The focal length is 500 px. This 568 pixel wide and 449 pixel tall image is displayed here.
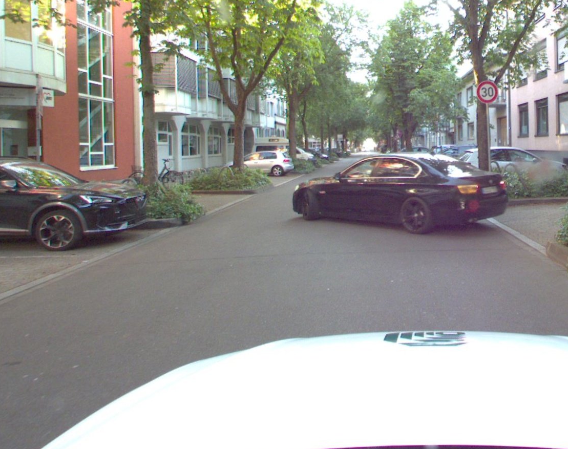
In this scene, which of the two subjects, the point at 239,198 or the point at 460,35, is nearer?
the point at 460,35

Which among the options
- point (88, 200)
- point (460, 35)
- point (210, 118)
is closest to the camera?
point (88, 200)

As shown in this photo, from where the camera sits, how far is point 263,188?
65.5 ft

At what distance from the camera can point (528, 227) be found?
8.43 metres

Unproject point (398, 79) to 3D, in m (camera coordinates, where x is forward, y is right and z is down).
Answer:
(40.29, 9.78, -12.03)

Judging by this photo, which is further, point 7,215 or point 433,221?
point 7,215

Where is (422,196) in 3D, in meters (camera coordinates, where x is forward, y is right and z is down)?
(8.52, 2.47, -0.45)

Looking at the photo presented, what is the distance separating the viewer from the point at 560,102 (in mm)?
20728

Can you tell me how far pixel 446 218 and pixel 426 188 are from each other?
2.02ft

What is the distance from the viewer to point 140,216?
34.0 feet

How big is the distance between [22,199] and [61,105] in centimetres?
1165

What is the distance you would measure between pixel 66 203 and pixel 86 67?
14.0 m

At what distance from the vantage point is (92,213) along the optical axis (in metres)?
9.48

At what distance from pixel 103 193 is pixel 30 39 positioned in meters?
11.9

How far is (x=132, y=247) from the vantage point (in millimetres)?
9653

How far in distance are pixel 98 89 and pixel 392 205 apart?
2008 centimetres

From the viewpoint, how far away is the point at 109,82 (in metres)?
23.5

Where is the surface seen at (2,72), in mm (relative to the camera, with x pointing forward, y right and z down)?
(15410, -7219, -4161)

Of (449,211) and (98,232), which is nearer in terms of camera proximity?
(449,211)

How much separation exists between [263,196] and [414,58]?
2110 cm

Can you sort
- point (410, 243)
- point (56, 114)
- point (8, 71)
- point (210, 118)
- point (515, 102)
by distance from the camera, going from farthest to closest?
1. point (210, 118)
2. point (515, 102)
3. point (56, 114)
4. point (8, 71)
5. point (410, 243)

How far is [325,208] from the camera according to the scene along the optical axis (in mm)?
10534

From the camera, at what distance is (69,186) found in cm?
1015
